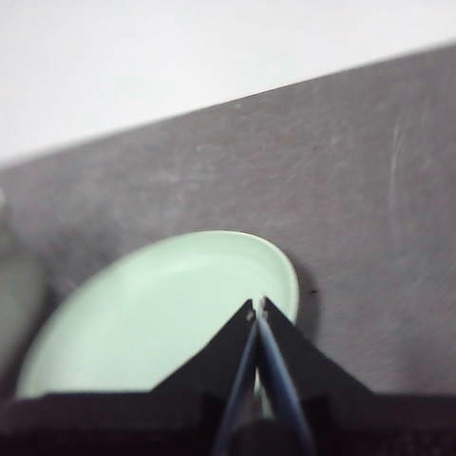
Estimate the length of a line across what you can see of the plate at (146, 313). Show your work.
Real size ~ 20.2 cm
Edges: (19, 378), (283, 254)
Size in the image = sqrt((283 - 19)**2 + (378 - 254)**2) = 292 px
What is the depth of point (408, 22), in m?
0.680
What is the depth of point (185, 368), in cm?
8.8
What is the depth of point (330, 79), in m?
0.706
